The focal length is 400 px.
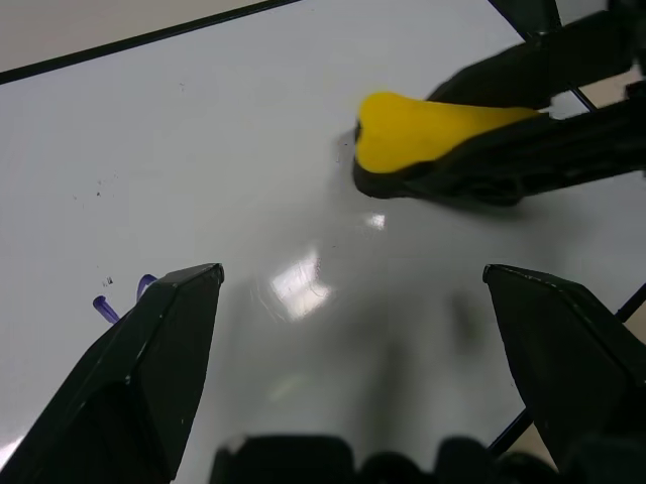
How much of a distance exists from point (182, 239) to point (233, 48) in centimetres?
9.2

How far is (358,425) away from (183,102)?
13.2cm

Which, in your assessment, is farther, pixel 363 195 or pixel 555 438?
pixel 363 195

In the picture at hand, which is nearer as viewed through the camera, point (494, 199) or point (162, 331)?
point (162, 331)

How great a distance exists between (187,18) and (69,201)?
0.323 feet

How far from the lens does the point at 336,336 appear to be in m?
0.13

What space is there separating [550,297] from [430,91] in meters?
0.13

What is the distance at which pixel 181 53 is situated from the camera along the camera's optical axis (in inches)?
6.47

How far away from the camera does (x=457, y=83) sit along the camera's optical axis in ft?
0.46

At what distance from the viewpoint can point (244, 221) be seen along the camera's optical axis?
0.453 ft

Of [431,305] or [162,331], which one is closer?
[162,331]

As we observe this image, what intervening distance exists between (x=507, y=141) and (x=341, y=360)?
83 millimetres

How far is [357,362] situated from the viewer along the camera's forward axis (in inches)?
4.84

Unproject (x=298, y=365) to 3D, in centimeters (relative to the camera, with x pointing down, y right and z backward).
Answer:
(3.7, -0.8, -12.0)

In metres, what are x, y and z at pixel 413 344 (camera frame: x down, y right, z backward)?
(0.033, 0.029, -0.128)

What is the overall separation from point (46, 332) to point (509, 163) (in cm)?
14.3

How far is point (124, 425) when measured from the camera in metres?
0.06

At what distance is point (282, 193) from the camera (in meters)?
0.15

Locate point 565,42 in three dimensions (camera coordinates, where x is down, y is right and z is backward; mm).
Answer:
(-63, 76, -123)

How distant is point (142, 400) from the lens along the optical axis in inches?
2.40

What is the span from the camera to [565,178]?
0.12 m
